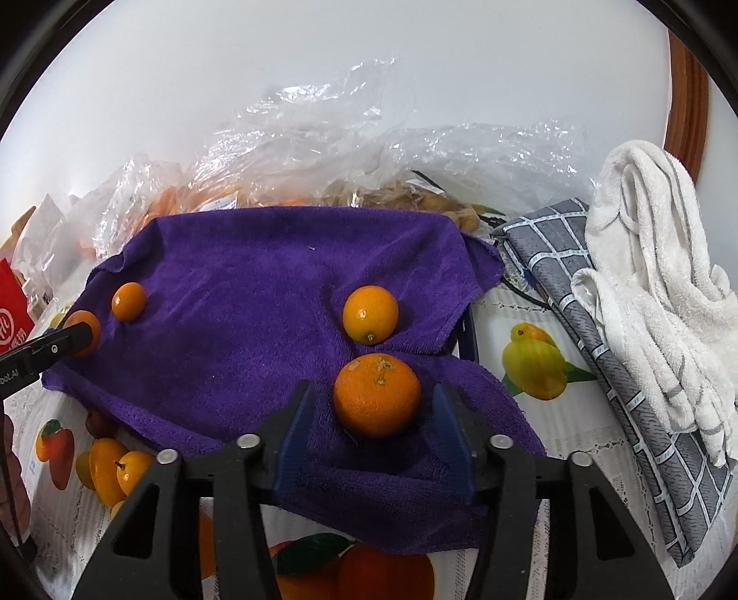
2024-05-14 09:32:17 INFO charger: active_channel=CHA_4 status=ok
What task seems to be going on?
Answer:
Picking up orange fruit
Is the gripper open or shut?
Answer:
The gripper's jaws are open.
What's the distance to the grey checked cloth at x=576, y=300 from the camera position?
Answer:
approximately 6.3 inches
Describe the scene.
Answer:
A purple cloth with several round orange fruits on it lies on a table with a fruit-patterned covering, and a black gripper reaches in from the bottom. Clear plastic bags are piled behind the cloth against a pale wall. To the right are a grey checked cloth and a white cloth.
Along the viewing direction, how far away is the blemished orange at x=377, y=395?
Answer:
approximately 4.7 inches
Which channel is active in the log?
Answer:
The active channel is CHA_4.
